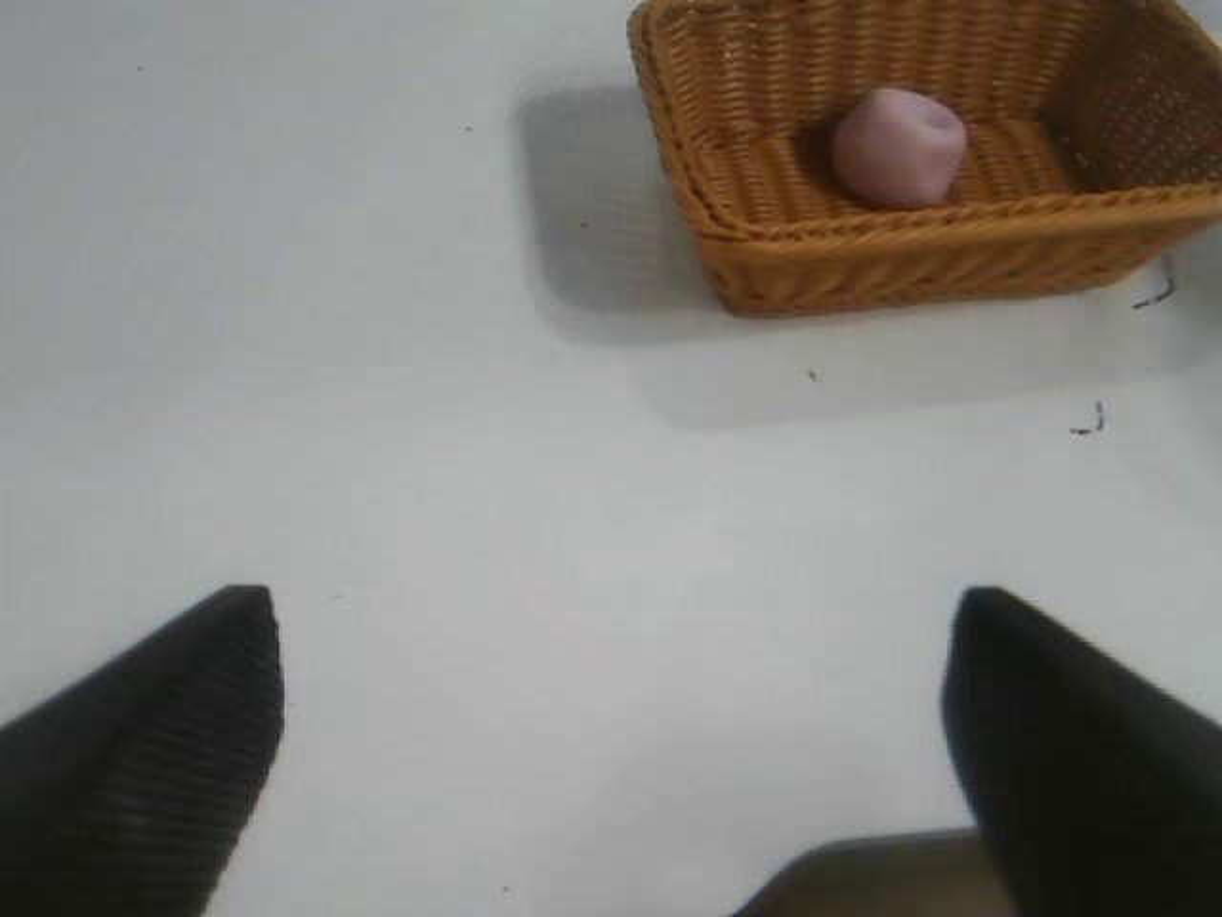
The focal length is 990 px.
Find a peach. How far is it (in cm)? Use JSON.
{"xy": [898, 146], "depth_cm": 45.0}
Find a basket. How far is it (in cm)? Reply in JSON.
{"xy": [919, 230], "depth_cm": 36.6}
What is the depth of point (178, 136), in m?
0.50
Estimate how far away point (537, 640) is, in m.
0.35
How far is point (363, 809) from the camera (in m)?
0.32
